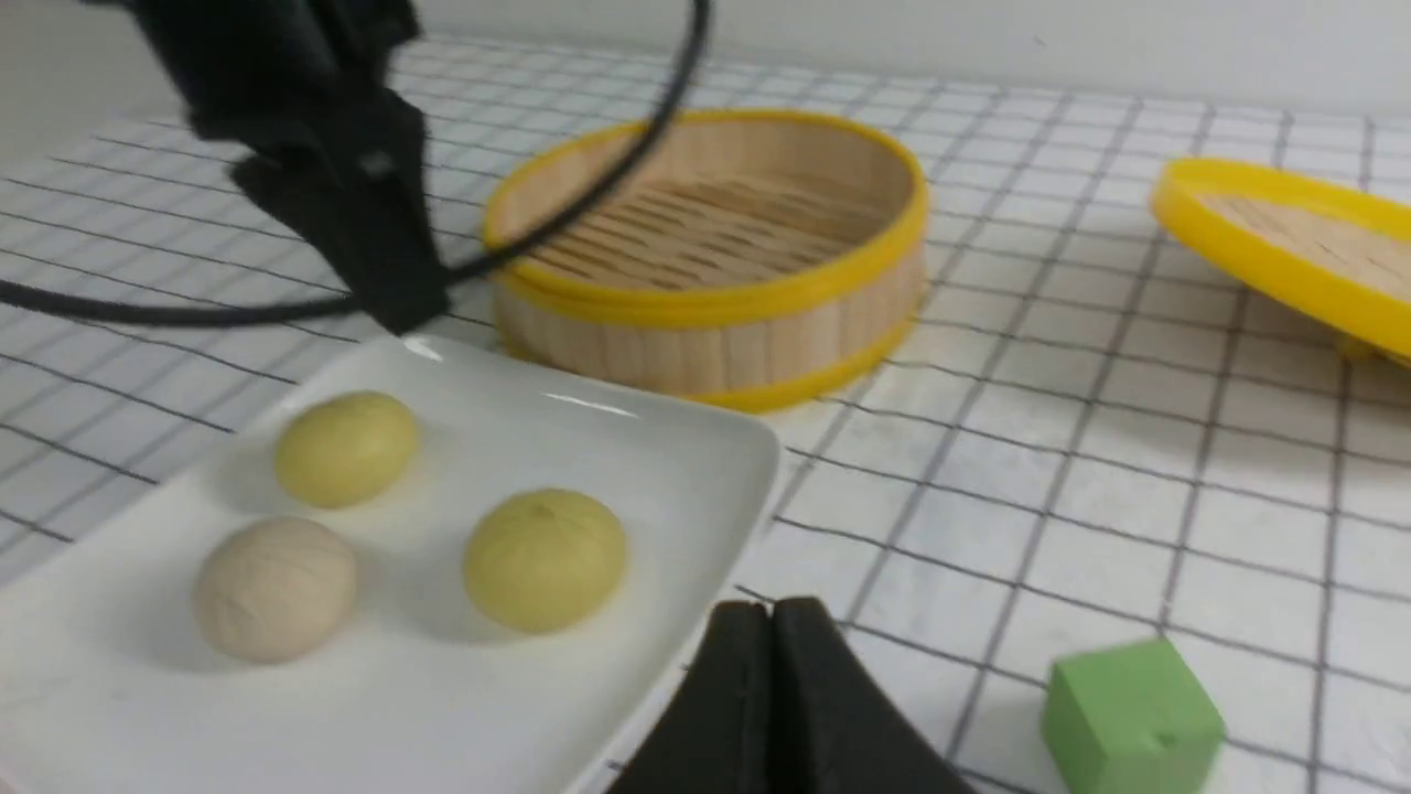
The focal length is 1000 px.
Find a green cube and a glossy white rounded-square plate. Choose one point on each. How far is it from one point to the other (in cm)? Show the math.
Green cube: pixel (1133, 726), depth ≈ 26.6 cm
Glossy white rounded-square plate: pixel (433, 707), depth ≈ 32.2 cm
Gap across the image ≈ 20.2 cm
Depth gap = 32.2 − 26.6 = 5.6 cm
Distance = √(gap across the image² + depth gap²) = √(20.2² + 5.6²) = 21.0 cm
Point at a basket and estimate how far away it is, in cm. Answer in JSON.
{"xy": [722, 296], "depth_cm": 40.9}
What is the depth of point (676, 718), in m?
0.088
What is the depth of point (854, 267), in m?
0.427
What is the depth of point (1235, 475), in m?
0.393
